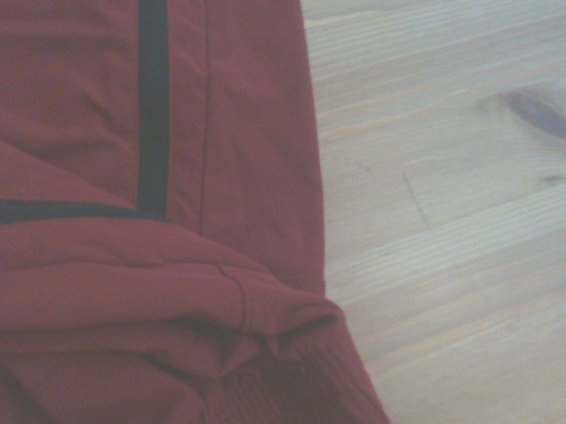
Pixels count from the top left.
**Give me the range from the camera to the spot at pixel (399, 132). Measure in mm. Use a full sentence.**
The scene depth at the spot at pixel (399, 132) is 232 mm.

**What's the distance to the spot at pixel (355, 79) from the camera position? Measure in mm. Use a full sentence.**
The spot at pixel (355, 79) sits 232 mm from the camera.

**Is the spot at pixel (553, 261) less than 400 mm from the camera?**
yes

**Give the depth of the spot at pixel (243, 33) relative to the camera. Measure in mm. Use a full sentence.**
From the lens, the spot at pixel (243, 33) is about 227 mm away.

**depth of the spot at pixel (421, 284)
Measure in mm. Use a full sentence.**
The scene depth at the spot at pixel (421, 284) is 221 mm.

**What's the distance to the spot at pixel (526, 247) from the camera position? Measure in mm. Use a full sentence.**
The distance between the lens and the spot at pixel (526, 247) is 235 mm.

